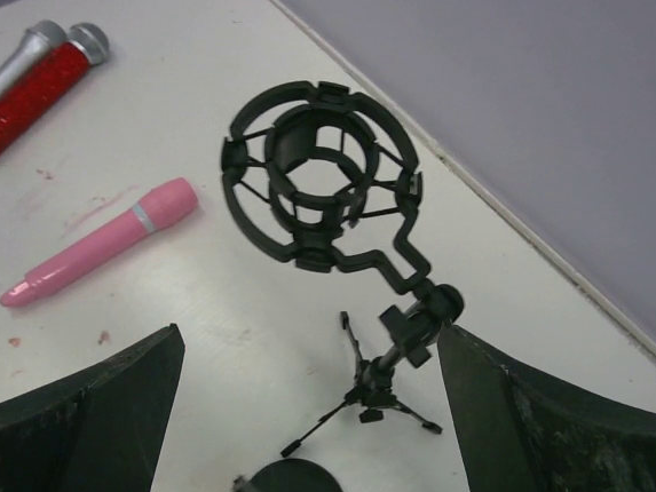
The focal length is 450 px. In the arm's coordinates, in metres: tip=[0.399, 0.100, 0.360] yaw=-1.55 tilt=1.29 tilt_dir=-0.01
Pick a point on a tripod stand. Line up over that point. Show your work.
Tripod stand: at (374, 374)
Where the gripper would land: (291, 430)
Gap right in the image ≈ 0.058 m
Gap up in the image ≈ 0.025 m
Image right, in the arm's axes = (cos(yaw), sin(yaw)) = (cos(-1.55), sin(-1.55)) = (0.021, -1.000)
Image up, in the arm's axes = (-sin(yaw), cos(yaw)) = (1.000, 0.021)
Move = gap right × image right + gap up × image up = 0.058 × (0.021, -1.000) + 0.025 × (1.000, 0.021) = (0.026, -0.057) m
New position = tip + move = (0.399, 0.100) + (0.026, -0.057) = (0.425, 0.043) m
Distance to move = √(0.026² + (-0.057)²) = 0.063 m
Lined up before the move (within 0.02 m)? 0.063 ≥ 0.02, so no
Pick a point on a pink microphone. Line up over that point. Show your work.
Pink microphone: at (168, 203)
Where the gripper would land: (291, 430)
Gap right in the image ≈ -0.145 m
Gap up in the image ≈ 0.240 m
Image right, in the arm's axes = (cos(yaw), sin(yaw)) = (cos(-1.55), sin(-1.55)) = (0.021, -1.000)
Image up, in the arm's axes = (-sin(yaw), cos(yaw)) = (1.000, 0.021)
Move = gap right × image right + gap up × image up = -0.145 × (0.021, -1.000) + 0.240 × (1.000, 0.021) = (0.237, 0.150) m
New position = tip + move = (0.399, 0.100) + (0.237, 0.150) = (0.636, 0.250) m
Distance to move = √(0.237² + 0.150²) = 0.280 m
Lined up before the move (within 0.02 m)? 0.280 ≥ 0.02, so no
